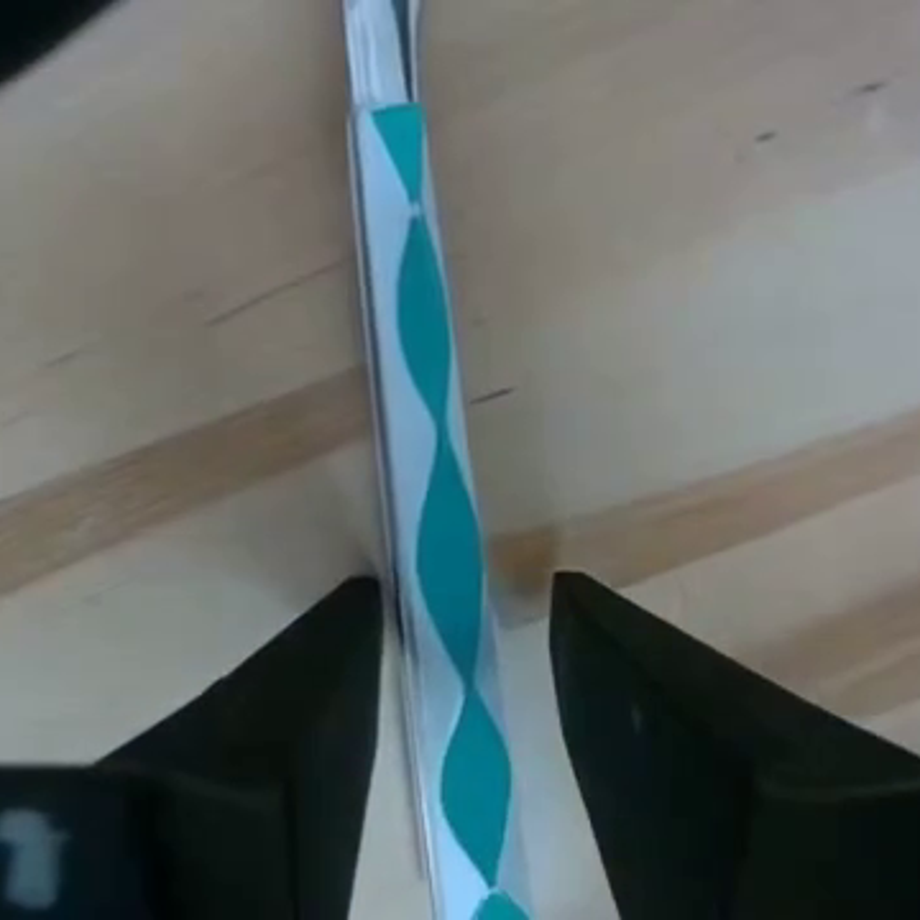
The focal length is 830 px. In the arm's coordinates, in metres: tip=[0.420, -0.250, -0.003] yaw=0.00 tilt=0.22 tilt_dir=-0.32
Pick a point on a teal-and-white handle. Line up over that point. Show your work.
Teal-and-white handle: pixel (440, 571)
Spot straight below the gripper: (468, 612)
Offset right in the picture ≈ -0.007 m
Offset up in the picture ≈ 0.013 m
Picture right, in the arm's axes = (cos(yaw), sin(yaw)) = (cos(0.00), sin(0.00)) = (1.000, 0.000)
Picture up, in the arm's axes = (-sin(yaw), cos(yaw)) = (0.000, 1.000)
Move = offset right × picture right + offset up × picture up = -0.007 × (1.000, 0.000) + 0.013 × (0.000, 1.000) = (-0.007, 0.013) m
New position = tip + move = (0.420, -0.250) + (-0.007, 0.013) = (0.413, -0.237) m
Length of the move = √((-0.007)² + 0.013²) = 0.015 m
Lined up to begin with (within 0.02 m)? 0.015 < 0.02, so yes
